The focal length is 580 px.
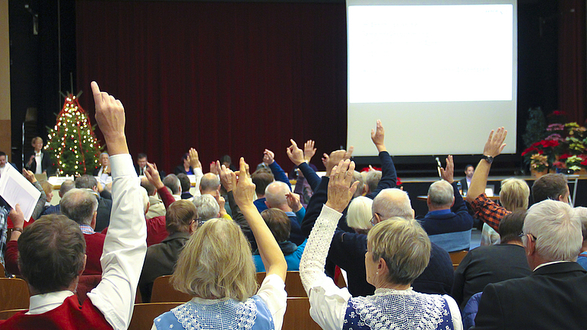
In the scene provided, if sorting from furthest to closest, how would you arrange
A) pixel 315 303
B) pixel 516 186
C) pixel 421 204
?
pixel 421 204
pixel 516 186
pixel 315 303

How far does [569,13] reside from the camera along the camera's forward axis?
11556 millimetres

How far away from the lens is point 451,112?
10.7 m

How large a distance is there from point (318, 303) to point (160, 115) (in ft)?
36.9

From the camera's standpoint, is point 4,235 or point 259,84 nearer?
point 4,235

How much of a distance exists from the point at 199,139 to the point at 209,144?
0.80 feet

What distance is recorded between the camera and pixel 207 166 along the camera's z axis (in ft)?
41.4

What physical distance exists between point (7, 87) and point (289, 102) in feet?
18.3

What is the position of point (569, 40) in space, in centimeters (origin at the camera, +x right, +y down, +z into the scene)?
(553, -250, 1161)

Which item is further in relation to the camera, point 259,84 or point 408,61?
point 259,84

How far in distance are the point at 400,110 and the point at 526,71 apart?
3673 mm

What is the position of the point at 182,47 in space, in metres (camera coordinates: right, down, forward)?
(-2.38, -2.51, 12.30)

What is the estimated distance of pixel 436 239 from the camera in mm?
3391

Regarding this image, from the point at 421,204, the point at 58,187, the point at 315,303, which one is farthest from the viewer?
the point at 421,204

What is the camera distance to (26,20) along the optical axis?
1121 centimetres

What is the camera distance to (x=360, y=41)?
409 inches

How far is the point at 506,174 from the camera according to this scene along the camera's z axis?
39.9ft

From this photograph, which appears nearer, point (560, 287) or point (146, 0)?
point (560, 287)

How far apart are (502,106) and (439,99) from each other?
1.17 metres

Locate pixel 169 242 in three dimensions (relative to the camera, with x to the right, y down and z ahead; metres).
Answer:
(-0.64, 0.40, 2.99)

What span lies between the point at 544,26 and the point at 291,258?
1113 cm

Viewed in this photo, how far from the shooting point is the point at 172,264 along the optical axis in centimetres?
296

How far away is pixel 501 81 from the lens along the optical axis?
34.4ft
